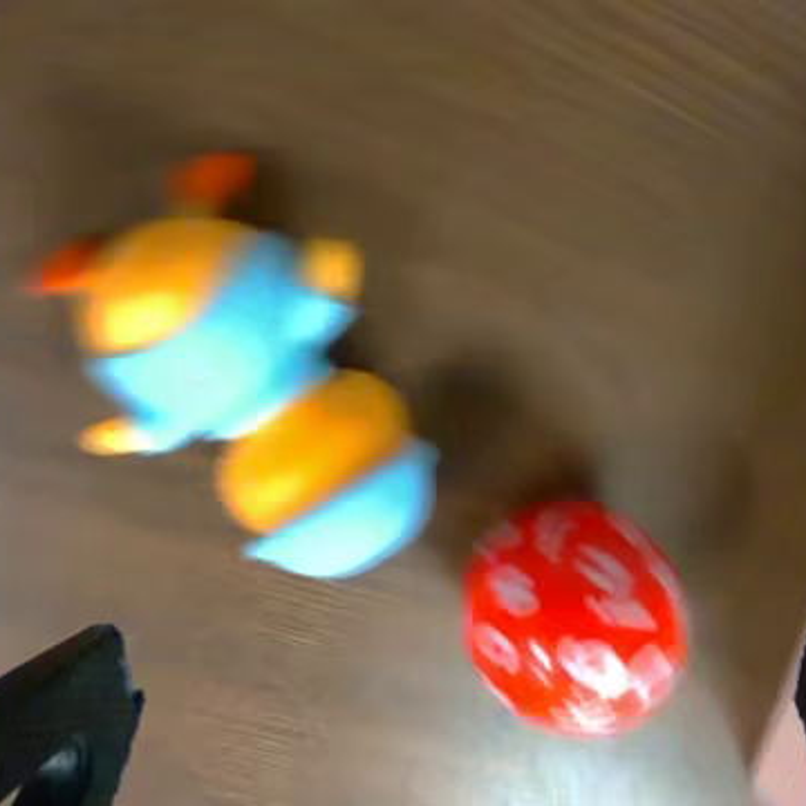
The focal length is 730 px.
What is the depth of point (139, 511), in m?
0.216
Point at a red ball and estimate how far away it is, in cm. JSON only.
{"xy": [574, 625], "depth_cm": 18.6}
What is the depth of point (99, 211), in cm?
20.0
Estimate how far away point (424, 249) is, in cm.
22.1
